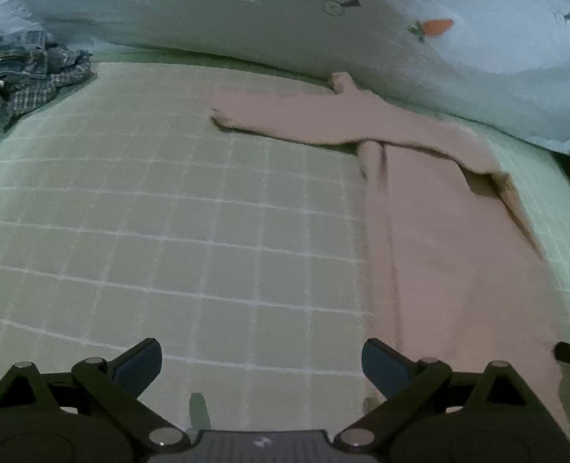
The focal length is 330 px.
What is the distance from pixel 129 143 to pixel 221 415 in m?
0.288

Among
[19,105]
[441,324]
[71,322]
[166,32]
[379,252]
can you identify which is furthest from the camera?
[166,32]

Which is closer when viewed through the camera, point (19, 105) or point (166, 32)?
point (19, 105)

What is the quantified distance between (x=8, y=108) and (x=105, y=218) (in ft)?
0.921

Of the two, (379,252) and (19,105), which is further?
(19,105)

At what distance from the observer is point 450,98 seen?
46.7 cm

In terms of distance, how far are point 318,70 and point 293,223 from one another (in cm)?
32.3

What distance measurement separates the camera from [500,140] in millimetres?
524

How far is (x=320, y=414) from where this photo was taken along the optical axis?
17.7cm

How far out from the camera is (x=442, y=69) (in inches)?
16.38

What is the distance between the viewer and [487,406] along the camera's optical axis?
0.061 metres

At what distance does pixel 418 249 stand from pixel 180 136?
0.890 feet

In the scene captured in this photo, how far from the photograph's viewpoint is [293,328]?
0.213 metres

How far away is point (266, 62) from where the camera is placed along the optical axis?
47.3 centimetres

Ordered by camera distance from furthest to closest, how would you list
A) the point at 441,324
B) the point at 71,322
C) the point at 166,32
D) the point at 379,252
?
the point at 166,32, the point at 379,252, the point at 441,324, the point at 71,322

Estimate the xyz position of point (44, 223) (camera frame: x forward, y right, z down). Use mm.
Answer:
(231, -216, -13)

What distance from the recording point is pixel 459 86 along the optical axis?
439 millimetres

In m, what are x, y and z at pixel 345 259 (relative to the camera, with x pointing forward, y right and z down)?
(0.259, 0.049, 0.022)

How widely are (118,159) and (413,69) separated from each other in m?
0.433

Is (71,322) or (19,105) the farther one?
(19,105)

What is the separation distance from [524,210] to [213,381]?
0.434m

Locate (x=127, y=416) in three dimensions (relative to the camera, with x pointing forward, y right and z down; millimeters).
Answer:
(58, -36, 42)

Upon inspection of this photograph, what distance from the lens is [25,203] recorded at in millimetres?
241
